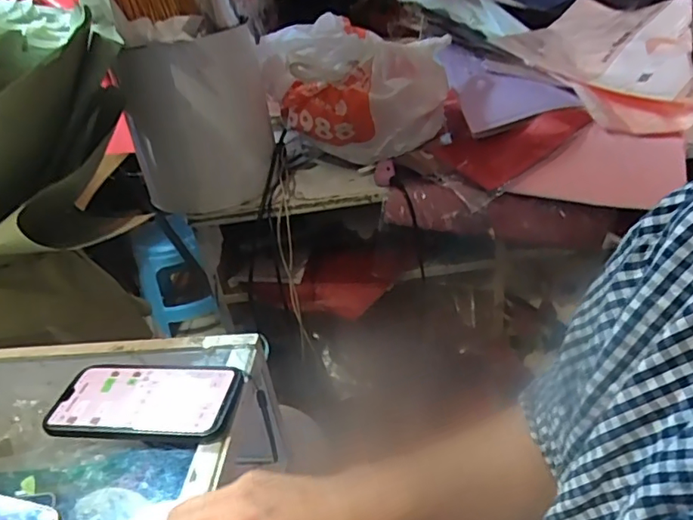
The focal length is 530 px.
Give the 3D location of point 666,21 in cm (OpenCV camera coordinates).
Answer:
(61.0, -45.5, 103.1)

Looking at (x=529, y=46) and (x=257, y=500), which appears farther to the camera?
(x=529, y=46)

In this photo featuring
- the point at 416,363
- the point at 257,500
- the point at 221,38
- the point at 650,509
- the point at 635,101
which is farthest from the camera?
the point at 416,363

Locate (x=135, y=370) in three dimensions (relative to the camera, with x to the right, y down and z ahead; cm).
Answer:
(-19.1, 10.0, 48.1)

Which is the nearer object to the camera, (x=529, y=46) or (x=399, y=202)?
(x=399, y=202)

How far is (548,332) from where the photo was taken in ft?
3.293

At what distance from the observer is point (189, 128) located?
33.62 inches

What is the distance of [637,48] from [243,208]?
0.754m

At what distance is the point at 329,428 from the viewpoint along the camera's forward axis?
0.973 m

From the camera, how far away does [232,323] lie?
1.004m

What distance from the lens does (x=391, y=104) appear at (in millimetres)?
802

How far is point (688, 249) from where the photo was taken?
240 mm

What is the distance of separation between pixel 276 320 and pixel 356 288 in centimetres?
17.9

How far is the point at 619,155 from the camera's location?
0.831m

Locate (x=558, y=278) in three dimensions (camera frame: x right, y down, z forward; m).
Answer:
(0.387, 0.034, 0.981)

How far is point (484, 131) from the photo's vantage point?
0.859 m

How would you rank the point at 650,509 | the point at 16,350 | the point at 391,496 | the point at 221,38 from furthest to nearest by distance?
the point at 221,38, the point at 16,350, the point at 391,496, the point at 650,509

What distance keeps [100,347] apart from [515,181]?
61.5 cm

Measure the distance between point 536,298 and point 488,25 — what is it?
1.805 feet

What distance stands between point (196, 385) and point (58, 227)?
13.08 inches

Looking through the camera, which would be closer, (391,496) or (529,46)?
(391,496)

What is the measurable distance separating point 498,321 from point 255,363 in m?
0.617

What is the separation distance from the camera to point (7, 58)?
1.745 ft
